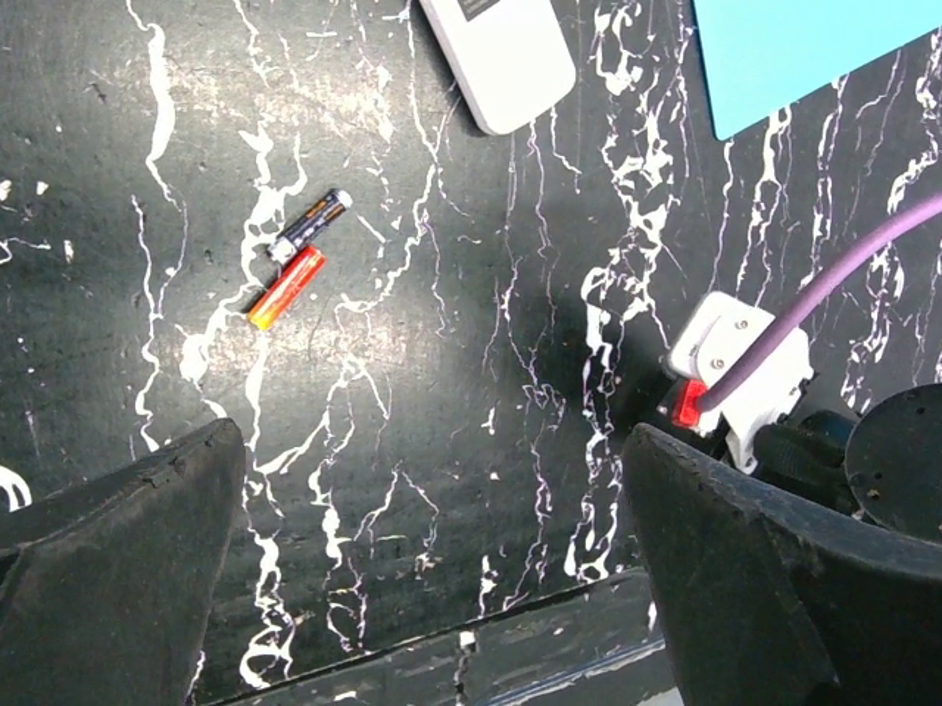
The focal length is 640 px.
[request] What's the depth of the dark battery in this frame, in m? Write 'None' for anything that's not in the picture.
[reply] 0.277m
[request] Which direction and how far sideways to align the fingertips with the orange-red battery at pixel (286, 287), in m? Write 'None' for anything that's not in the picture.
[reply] Left 0.065m
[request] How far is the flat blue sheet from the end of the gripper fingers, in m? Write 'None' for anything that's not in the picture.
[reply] 0.393m
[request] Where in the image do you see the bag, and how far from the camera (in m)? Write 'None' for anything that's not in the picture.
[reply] None
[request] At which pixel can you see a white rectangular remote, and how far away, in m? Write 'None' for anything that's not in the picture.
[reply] (499, 59), 0.282m
